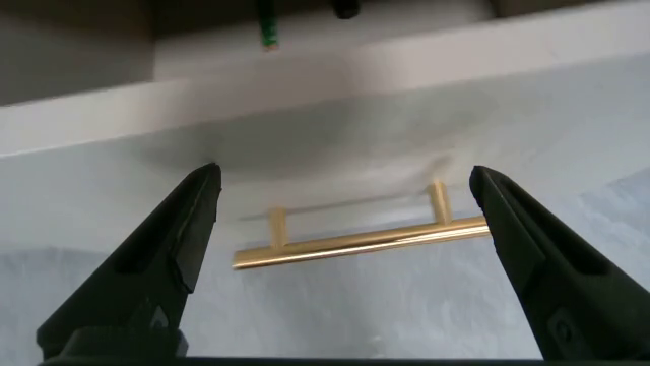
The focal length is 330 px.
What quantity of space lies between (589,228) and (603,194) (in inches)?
2.84

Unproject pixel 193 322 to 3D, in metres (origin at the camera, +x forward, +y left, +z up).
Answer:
(0.640, 0.251, -0.276)

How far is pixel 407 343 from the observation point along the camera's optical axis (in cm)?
54.8

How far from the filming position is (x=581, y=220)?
61.3 centimetres

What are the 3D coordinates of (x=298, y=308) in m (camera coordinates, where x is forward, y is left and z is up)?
(0.596, 0.045, -0.231)

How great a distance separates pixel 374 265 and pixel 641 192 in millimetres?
524

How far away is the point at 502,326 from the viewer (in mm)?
542

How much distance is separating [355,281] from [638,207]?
544 millimetres

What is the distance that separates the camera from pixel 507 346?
53.0 cm

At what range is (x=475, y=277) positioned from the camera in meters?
0.571

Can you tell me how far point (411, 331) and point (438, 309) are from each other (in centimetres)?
5.9

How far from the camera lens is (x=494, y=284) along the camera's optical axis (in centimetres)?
56.5

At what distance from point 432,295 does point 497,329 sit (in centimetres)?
11.4

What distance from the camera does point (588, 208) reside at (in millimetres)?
619

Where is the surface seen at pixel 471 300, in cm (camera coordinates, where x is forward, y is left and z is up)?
(56.0, -25.3, -20.4)

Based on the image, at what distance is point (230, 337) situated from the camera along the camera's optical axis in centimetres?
62.9

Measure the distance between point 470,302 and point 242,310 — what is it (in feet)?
1.350

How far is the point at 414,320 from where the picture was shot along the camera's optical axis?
0.558 meters
